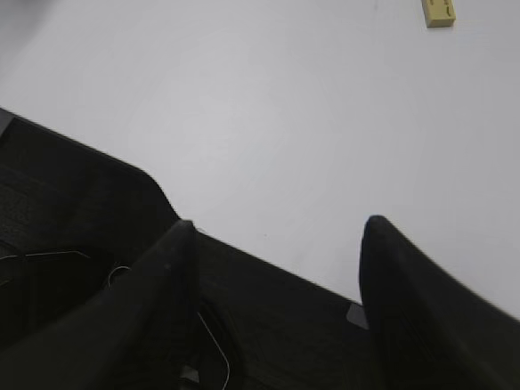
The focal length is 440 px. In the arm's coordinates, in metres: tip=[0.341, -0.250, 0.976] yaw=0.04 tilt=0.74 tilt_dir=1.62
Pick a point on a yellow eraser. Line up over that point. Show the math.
Yellow eraser: at (438, 11)
Spot straight below the gripper: (279, 296)
Gap right in the picture ≈ 0.131 m
Gap up in the picture ≈ 0.213 m
Picture right, in the arm's axes = (cos(yaw), sin(yaw)) = (cos(0.04), sin(0.04)) = (0.999, 0.040)
Picture up, in the arm's axes = (-sin(yaw), cos(yaw)) = (-0.040, 0.999)
Move = gap right × picture right + gap up × picture up = 0.131 × (0.999, 0.040) + 0.213 × (-0.040, 0.999) = (0.122, 0.218) m
New position = tip + move = (0.341, -0.250) + (0.122, 0.218) = (0.463, -0.032) m
Distance to move = √(0.122² + 0.218²) = 0.250 m
Lined up before the move (within 0.02 m)? 0.250 ≥ 0.02, so no
